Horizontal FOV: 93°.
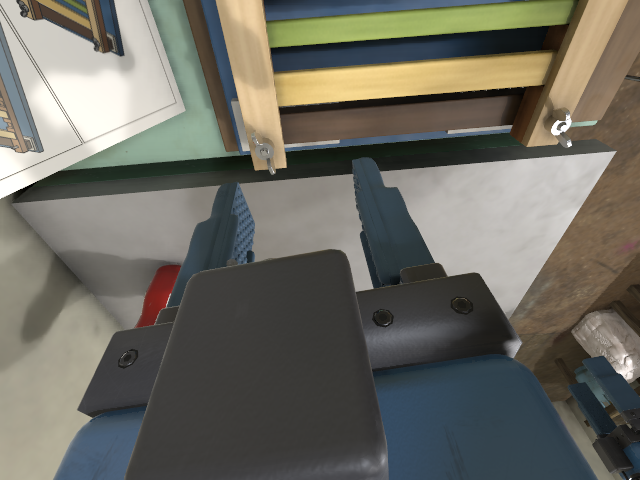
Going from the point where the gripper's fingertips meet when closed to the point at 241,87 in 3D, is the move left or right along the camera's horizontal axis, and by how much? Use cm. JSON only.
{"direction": "left", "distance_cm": 4.3}

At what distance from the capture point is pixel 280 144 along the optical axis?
231mm

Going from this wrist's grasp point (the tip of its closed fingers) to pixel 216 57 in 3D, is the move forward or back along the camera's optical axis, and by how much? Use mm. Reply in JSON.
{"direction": "forward", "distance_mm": 78}

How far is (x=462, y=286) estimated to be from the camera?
0.234 feet

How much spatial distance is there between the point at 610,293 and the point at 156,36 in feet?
9.566

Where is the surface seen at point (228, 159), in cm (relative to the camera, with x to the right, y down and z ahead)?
(-10.5, -9.3, 34.8)

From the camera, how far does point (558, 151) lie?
0.317 m

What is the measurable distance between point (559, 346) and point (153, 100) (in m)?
3.394

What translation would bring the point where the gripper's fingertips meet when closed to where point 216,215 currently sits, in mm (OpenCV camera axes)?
(-34, 14, -28)

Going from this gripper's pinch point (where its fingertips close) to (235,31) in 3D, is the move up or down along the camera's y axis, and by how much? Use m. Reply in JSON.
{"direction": "up", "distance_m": 0.102}

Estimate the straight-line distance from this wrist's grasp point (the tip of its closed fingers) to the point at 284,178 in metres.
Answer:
0.160

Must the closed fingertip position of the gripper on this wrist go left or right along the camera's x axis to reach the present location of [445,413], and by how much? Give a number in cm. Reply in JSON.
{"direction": "right", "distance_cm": 3.2}

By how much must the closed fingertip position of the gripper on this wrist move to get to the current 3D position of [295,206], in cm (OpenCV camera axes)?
(-1.7, -1.3, 17.4)

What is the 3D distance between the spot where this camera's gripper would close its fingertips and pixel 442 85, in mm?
147

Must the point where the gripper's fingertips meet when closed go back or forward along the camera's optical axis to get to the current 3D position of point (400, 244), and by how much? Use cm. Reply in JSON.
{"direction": "back", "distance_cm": 5.9}

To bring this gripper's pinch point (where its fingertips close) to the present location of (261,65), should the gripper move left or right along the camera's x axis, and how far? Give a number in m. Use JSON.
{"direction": "left", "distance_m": 0.028}

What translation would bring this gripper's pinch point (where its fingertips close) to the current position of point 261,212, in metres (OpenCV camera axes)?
(-0.054, -0.006, 0.176)

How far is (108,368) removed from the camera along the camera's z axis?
71 mm

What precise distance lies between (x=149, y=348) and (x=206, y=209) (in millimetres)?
271

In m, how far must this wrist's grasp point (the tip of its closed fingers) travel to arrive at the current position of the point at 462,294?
0.103
